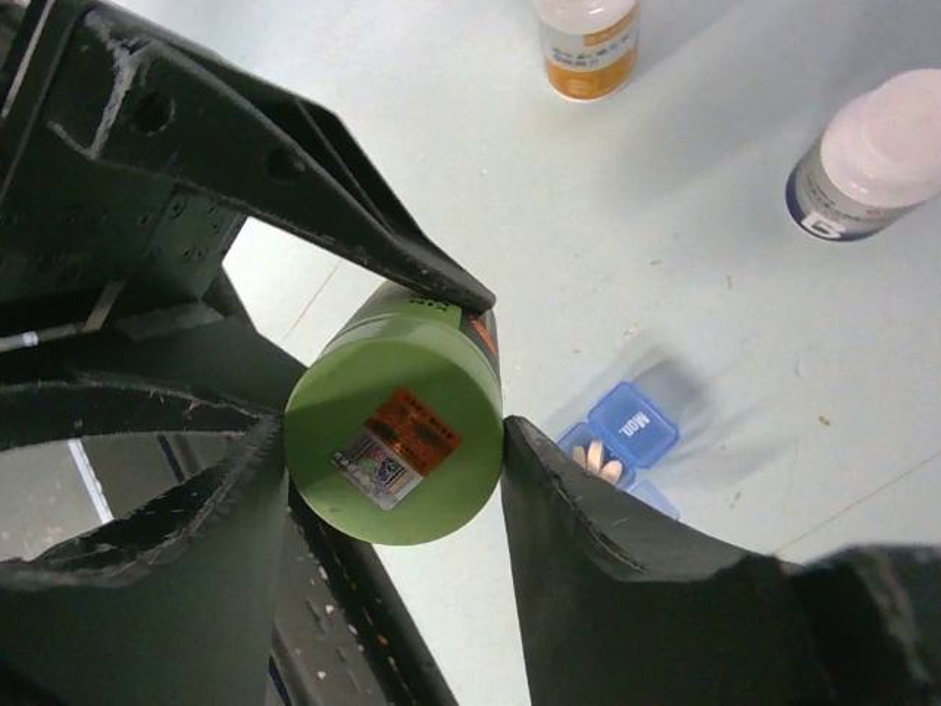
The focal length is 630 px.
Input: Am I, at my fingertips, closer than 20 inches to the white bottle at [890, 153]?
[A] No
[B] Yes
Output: [B]
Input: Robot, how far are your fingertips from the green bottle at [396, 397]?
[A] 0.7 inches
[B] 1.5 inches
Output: [A]
